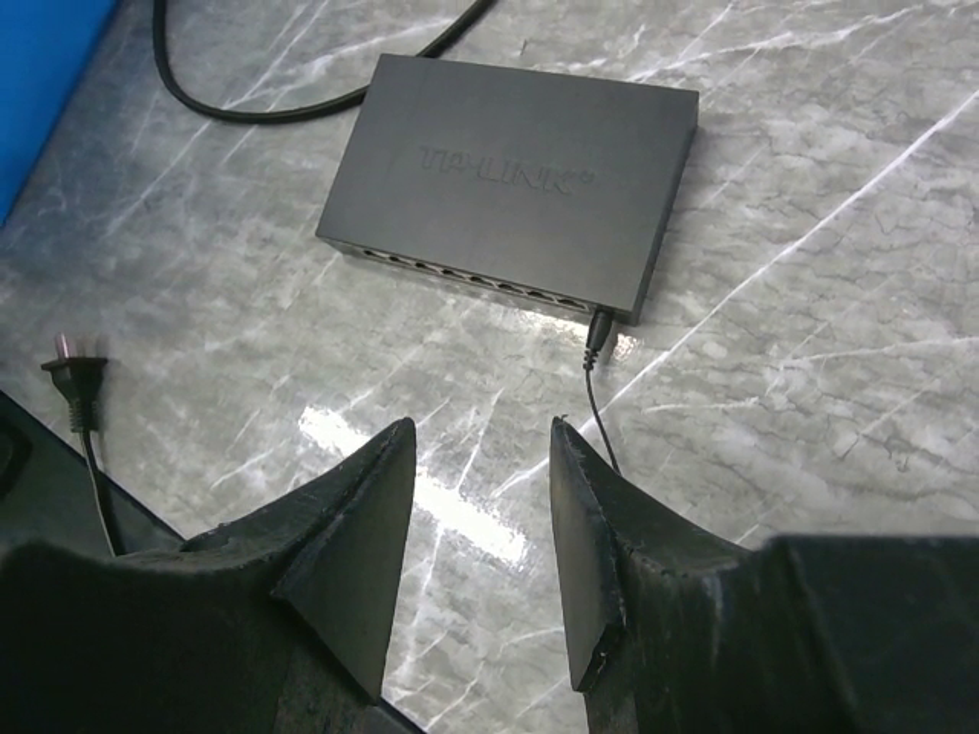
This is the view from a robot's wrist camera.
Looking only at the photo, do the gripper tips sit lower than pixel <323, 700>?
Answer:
no
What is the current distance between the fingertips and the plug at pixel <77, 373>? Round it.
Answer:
approx. 0.30m
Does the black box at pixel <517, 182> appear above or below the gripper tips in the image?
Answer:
above
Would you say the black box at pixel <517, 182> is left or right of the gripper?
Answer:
right
